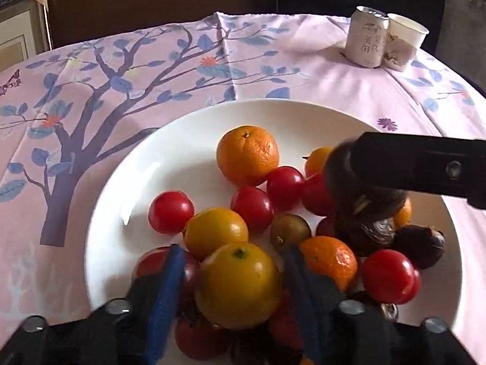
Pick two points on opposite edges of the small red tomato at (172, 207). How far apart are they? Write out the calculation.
Physical size ≈ 3.1 cm
Endpoints: (156, 231), (183, 192)
Size in pixels = √((183 − 156)² + (231 − 192)²) = 47 px
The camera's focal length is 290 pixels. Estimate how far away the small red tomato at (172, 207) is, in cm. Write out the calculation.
Distance = focal length × physical size ÷ size in pixels = 290 × 3.1 ÷ 47 = 19.1 cm
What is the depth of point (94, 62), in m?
0.392
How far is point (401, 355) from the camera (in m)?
0.062
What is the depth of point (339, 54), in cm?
43.1
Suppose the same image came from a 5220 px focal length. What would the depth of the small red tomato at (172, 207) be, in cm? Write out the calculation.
Distance = focal length × physical size ÷ size in pixels = 5220 × 3.1 ÷ 47 = 344.3 cm
